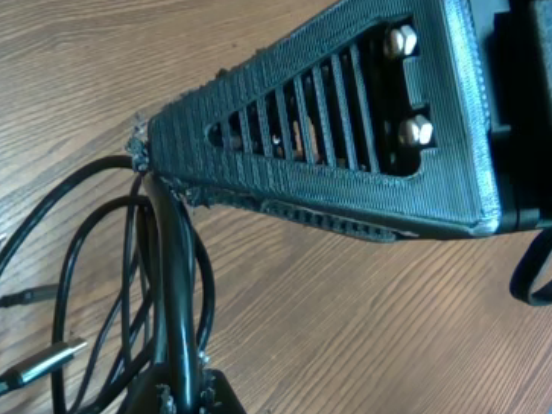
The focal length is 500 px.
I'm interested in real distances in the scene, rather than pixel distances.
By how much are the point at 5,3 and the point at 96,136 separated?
5.48 inches

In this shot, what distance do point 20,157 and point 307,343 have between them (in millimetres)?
314

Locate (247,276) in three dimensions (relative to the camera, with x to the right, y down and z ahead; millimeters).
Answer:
(-28, 65, 468)

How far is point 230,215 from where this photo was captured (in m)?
0.476

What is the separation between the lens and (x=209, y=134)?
0.121m

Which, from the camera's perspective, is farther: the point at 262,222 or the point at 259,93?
the point at 262,222

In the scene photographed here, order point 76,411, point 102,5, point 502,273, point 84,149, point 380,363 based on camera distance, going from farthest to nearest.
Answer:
point 502,273
point 380,363
point 102,5
point 84,149
point 76,411

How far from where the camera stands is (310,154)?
0.118 m

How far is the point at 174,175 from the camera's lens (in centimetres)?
12.0

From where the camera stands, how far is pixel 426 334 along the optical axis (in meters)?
0.587

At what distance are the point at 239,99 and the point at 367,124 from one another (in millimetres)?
30

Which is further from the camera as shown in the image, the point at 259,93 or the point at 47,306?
the point at 47,306

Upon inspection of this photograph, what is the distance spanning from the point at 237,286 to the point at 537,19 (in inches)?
14.86

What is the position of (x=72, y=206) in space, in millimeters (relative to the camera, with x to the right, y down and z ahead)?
(-167, -1, 386)

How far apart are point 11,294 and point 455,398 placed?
0.487 m

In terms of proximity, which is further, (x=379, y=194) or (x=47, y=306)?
(x=47, y=306)

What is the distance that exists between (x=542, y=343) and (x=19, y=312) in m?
0.658

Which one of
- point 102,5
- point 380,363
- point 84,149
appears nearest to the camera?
point 84,149

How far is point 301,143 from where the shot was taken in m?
0.119

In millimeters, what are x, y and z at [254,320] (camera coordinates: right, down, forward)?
(-21, 105, 460)

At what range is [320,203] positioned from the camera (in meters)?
0.118

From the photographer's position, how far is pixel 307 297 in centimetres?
50.4

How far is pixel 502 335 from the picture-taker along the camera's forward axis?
66.6 centimetres
